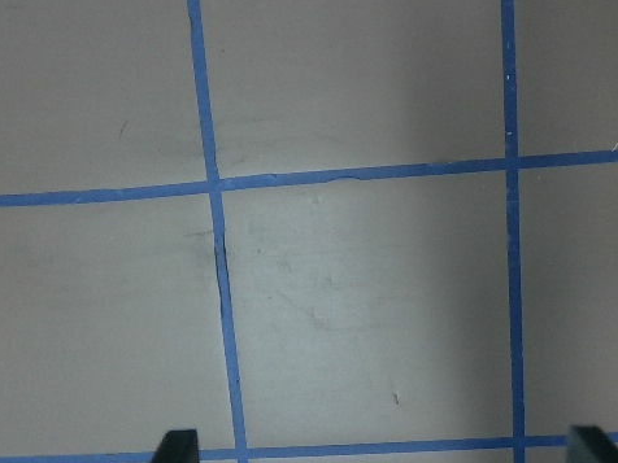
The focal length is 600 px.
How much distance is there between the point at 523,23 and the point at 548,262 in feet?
0.621

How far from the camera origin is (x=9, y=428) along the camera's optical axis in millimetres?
551

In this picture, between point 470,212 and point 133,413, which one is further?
point 133,413

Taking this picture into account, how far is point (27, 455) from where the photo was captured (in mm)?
554

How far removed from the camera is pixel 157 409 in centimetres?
53.4

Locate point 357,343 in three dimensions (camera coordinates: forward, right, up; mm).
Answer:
(507, 41, -94)

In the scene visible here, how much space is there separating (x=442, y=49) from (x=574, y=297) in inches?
8.95

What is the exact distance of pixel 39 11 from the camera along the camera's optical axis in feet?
1.586

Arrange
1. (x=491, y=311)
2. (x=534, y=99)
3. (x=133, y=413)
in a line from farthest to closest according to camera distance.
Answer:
(x=133, y=413) > (x=491, y=311) > (x=534, y=99)

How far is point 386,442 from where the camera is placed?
52.0cm

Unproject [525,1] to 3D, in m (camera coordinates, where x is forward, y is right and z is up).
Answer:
(0.448, 0.164, 0.175)

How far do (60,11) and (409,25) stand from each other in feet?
0.906

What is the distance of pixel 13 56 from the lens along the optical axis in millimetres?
492

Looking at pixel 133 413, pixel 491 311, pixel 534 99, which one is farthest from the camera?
pixel 133 413

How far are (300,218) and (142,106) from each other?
156 mm

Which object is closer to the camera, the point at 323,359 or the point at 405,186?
the point at 405,186

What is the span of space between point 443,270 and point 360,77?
17.0cm

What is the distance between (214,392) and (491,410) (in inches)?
9.36

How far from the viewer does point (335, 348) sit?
0.510m

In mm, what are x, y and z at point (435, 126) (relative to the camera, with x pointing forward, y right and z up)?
(470, 100, 83)

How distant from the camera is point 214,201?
49.7cm

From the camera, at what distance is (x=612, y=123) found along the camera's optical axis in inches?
18.00

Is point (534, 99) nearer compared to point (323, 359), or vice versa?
point (534, 99)
